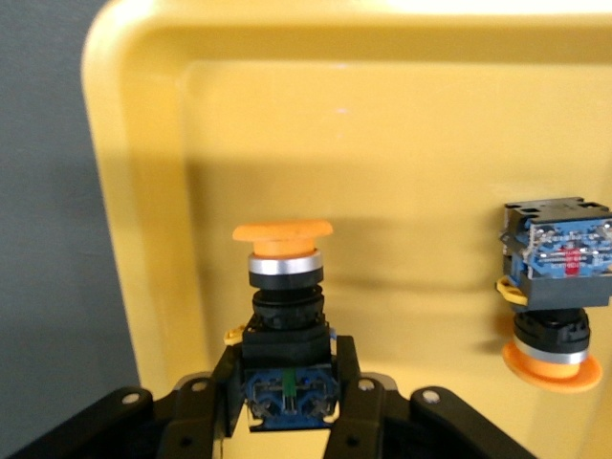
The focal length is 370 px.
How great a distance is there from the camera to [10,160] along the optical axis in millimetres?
188

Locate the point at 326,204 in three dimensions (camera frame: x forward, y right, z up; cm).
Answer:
(17.6, 0.8, 1.3)

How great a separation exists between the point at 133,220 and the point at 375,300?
0.12 m

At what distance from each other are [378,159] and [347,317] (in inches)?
3.34

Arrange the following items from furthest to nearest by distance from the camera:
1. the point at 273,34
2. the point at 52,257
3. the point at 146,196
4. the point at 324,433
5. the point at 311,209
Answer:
the point at 324,433
the point at 52,257
the point at 311,209
the point at 146,196
the point at 273,34

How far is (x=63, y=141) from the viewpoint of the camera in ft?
0.59

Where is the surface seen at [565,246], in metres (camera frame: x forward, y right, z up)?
(0.143, 0.100, -0.006)

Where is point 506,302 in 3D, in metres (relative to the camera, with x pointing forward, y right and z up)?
(0.184, 0.099, -0.036)

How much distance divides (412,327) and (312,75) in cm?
13.4

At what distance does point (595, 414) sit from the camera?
0.20m

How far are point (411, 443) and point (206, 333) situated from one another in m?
0.14

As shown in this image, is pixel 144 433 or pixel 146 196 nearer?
pixel 144 433

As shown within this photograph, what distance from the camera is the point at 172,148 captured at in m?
0.17

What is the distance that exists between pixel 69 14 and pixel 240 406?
0.18 meters

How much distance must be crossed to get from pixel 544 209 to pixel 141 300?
0.18 m

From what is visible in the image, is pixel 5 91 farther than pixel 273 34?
Yes

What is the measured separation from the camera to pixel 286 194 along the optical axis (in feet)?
0.58

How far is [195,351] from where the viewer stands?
0.20m

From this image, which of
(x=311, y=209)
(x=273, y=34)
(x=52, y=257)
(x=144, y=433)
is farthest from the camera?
(x=52, y=257)

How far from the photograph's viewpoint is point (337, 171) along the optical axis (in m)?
0.17

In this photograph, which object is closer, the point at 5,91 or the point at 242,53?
the point at 242,53

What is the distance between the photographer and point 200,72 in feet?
0.53

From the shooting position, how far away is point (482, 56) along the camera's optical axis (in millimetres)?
144
